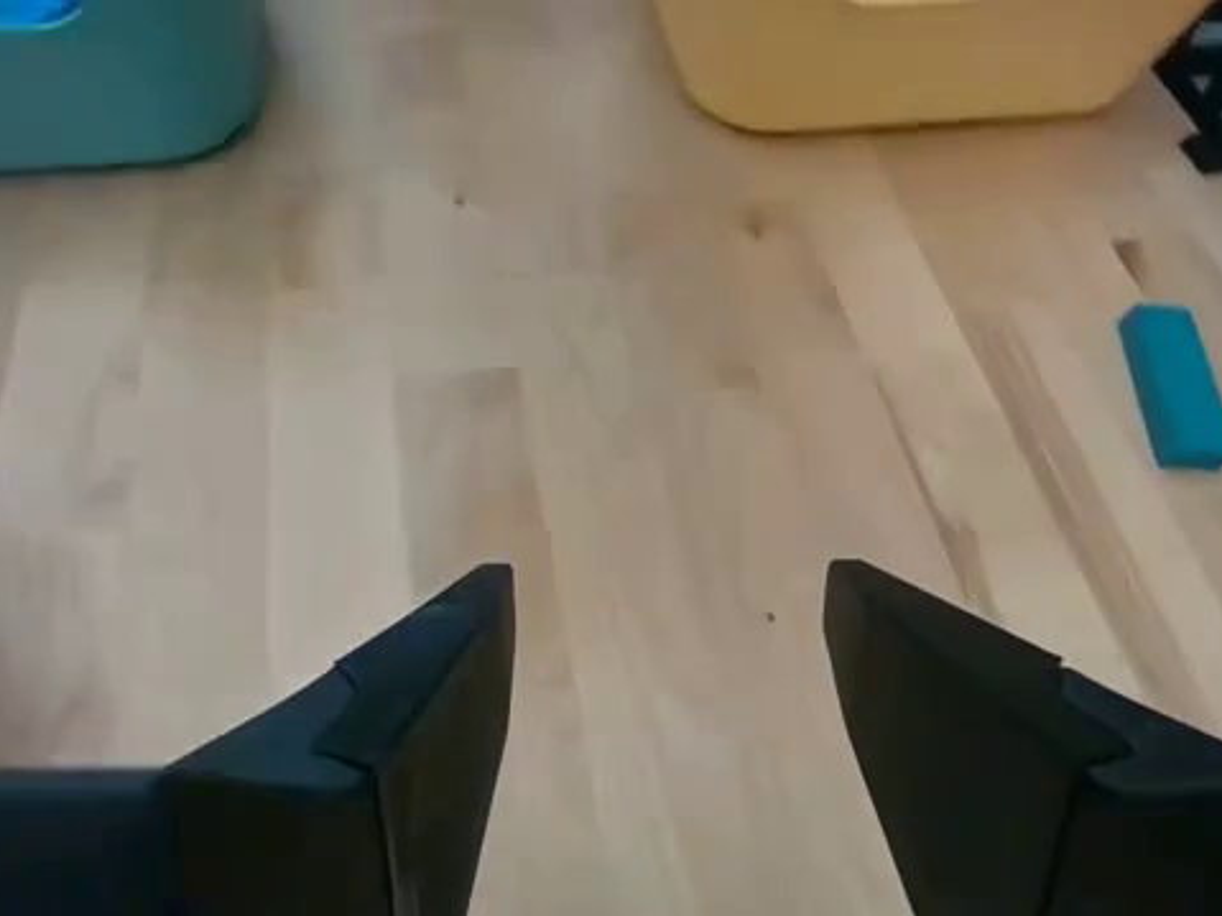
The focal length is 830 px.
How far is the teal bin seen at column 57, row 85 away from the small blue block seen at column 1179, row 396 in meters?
approx. 0.448 m
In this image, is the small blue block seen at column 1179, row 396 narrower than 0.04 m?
yes
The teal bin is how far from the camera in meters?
approx. 0.310 m
